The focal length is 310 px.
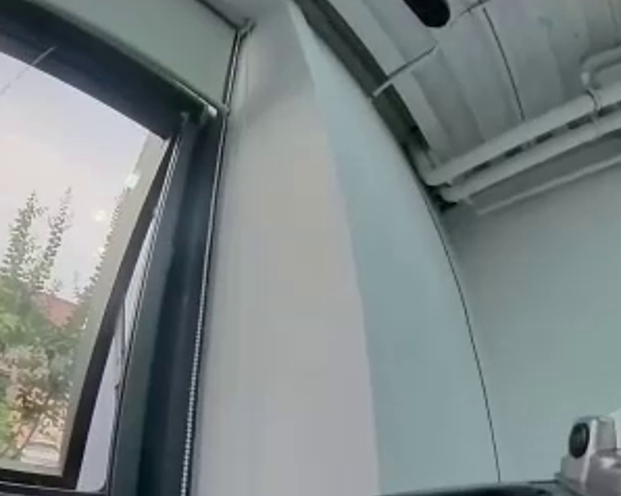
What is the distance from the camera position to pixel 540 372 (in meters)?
1.285

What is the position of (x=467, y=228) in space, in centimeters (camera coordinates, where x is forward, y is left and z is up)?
(200.5, -98.2, 16.1)

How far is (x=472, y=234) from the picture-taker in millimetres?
1962

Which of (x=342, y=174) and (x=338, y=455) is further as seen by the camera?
(x=342, y=174)

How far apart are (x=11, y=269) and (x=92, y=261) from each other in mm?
144

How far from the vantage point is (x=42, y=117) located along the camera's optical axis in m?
0.507

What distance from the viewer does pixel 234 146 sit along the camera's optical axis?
2.068ft

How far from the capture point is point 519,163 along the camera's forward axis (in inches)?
69.94

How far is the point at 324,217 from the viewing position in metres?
0.338

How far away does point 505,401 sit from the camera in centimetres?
126.7

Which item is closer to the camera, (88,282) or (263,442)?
(263,442)

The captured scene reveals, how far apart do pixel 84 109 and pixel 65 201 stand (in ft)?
0.757

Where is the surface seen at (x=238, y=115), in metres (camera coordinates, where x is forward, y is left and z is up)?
(0.712, 0.149, 0.300)

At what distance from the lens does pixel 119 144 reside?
62.7cm

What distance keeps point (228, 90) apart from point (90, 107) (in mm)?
332

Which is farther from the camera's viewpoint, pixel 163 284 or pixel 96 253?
pixel 96 253

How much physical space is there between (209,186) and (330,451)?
482 millimetres

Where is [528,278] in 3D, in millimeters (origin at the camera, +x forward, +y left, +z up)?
(1616, -1178, -92)

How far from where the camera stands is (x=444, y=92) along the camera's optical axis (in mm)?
1717

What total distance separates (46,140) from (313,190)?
532mm

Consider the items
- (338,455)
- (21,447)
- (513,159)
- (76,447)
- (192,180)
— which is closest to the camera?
(338,455)

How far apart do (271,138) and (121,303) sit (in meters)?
0.371

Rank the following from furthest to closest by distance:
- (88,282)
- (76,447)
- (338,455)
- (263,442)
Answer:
(88,282) → (76,447) → (263,442) → (338,455)
